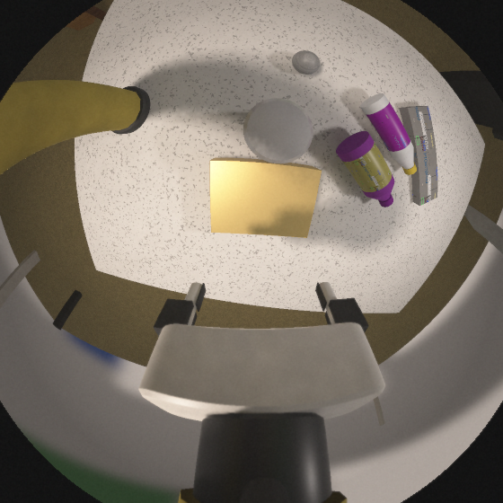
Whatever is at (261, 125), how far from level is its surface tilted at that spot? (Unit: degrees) 0 deg
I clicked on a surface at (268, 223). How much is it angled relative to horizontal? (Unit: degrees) 0 deg
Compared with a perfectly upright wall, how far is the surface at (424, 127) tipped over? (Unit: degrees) 90 deg
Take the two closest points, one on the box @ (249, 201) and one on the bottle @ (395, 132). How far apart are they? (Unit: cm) 13.9 centimetres
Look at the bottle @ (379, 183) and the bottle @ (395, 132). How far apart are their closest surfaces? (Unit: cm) 3.1 centimetres
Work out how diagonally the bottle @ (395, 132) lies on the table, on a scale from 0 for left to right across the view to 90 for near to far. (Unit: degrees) 42 deg
